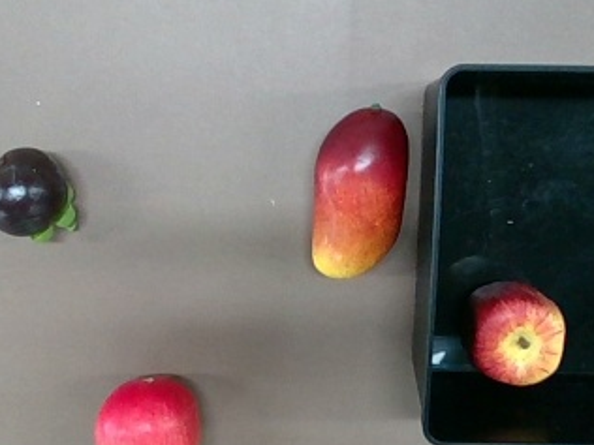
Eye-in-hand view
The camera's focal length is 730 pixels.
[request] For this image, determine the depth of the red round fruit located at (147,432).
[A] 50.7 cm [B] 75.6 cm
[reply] A
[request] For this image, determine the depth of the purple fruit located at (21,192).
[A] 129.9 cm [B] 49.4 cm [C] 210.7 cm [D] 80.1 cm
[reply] B
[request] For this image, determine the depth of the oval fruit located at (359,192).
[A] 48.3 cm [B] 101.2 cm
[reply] A
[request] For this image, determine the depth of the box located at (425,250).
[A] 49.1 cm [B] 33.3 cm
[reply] A
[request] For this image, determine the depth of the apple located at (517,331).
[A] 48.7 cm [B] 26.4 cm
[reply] A
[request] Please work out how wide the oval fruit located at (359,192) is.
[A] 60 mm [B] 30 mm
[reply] A
